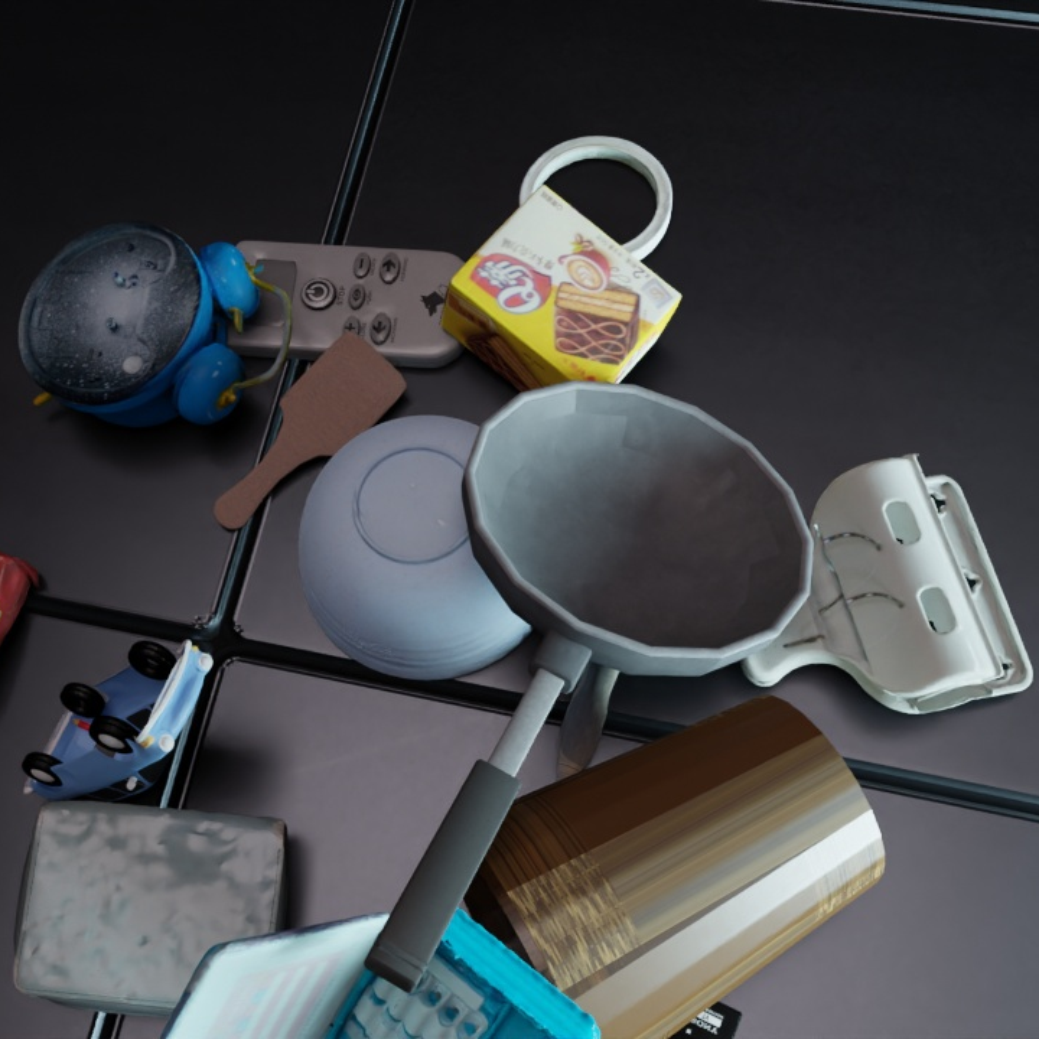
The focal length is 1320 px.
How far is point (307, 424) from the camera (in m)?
0.765
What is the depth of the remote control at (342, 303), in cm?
80.2
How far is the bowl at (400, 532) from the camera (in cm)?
71.3
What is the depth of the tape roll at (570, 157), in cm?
81.4
